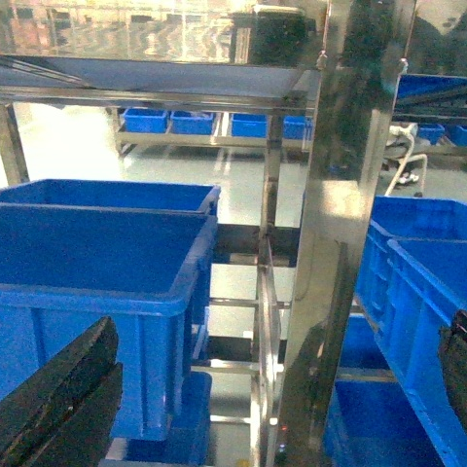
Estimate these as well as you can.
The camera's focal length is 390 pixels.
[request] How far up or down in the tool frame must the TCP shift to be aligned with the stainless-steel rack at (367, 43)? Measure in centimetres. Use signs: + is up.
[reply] 5.9
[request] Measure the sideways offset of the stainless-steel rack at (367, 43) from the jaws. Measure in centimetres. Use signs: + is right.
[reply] 4.3
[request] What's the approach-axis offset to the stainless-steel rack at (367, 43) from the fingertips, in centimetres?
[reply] 11.2
